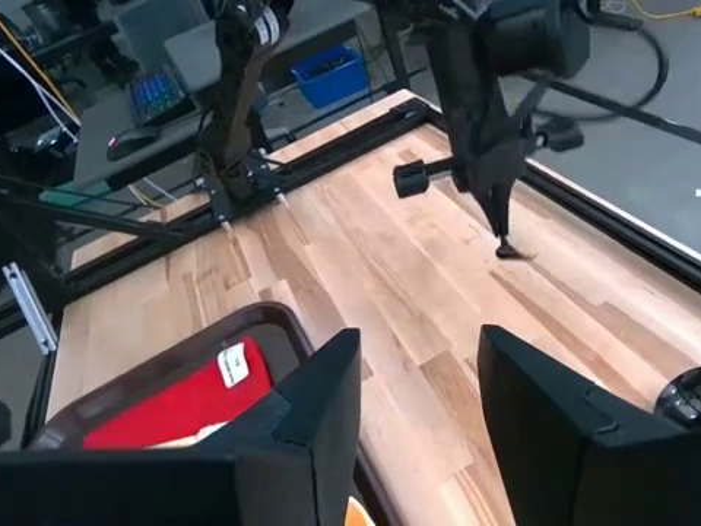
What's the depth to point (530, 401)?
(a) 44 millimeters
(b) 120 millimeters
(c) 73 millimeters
(c) 73 millimeters
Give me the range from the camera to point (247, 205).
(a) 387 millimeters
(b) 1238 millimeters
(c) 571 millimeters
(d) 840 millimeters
(d) 840 millimeters
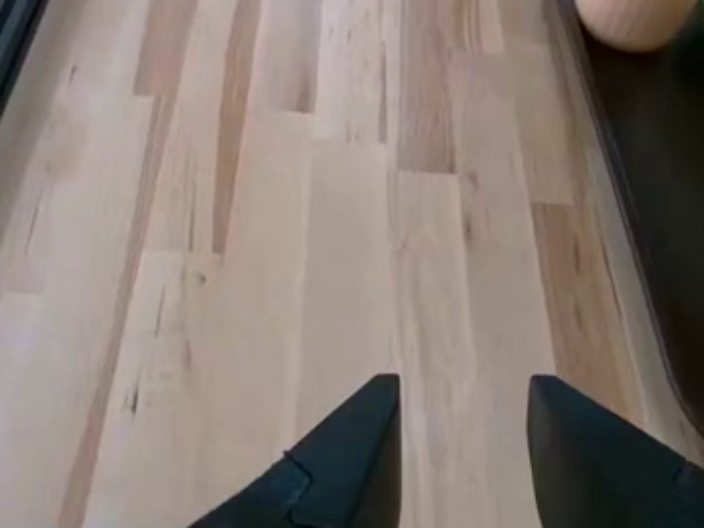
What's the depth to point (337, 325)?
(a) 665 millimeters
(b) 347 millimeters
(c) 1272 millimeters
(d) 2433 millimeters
(b) 347 millimeters
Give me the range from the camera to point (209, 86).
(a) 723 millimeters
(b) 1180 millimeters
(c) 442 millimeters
(c) 442 millimeters
